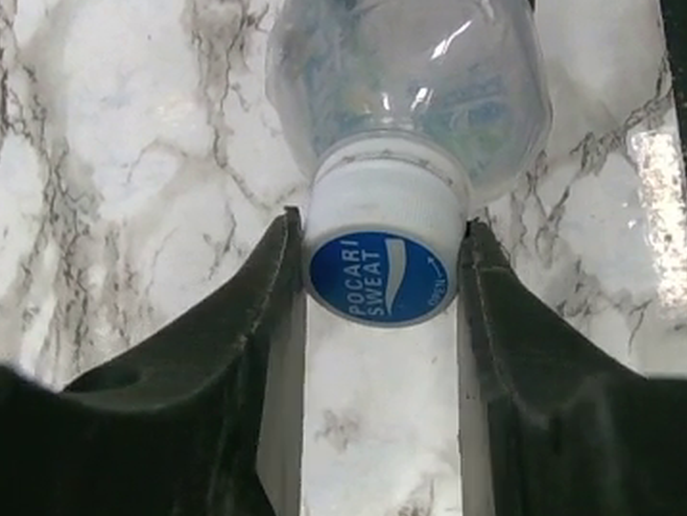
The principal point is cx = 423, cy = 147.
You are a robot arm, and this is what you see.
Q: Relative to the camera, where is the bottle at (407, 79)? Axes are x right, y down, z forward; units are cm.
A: -0.3, -1.4, 15.1
